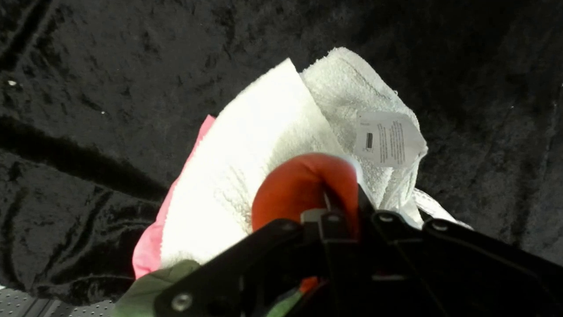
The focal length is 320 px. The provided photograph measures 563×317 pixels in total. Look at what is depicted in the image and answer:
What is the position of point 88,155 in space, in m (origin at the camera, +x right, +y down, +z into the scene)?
(-0.169, -0.004, 0.280)

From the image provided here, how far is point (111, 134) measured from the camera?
272 mm

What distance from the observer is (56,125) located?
273 mm

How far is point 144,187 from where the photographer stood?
0.935 feet

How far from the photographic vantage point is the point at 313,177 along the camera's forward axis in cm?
15.3

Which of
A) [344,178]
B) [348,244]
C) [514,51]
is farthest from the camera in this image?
[514,51]

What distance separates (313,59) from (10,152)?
0.881ft

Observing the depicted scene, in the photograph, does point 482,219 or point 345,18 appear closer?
point 345,18

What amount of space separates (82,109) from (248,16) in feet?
0.52

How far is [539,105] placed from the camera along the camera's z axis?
0.24 m

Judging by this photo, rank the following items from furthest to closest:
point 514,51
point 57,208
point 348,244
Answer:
point 57,208, point 514,51, point 348,244

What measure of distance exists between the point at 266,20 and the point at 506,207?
0.25 metres

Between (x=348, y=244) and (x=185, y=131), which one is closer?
(x=348, y=244)

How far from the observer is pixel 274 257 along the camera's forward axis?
0.11 m

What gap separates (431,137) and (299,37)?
129mm

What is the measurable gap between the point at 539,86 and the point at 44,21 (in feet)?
1.22

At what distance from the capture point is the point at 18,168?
0.29m

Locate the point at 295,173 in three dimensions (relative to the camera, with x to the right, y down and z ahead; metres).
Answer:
(0.006, 0.006, 0.155)

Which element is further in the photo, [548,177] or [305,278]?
[548,177]

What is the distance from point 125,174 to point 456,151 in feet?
0.91

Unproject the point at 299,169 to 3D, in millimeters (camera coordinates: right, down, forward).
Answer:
(8, 5, 155)

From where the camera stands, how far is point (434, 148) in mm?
258

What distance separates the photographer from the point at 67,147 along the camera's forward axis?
0.28m
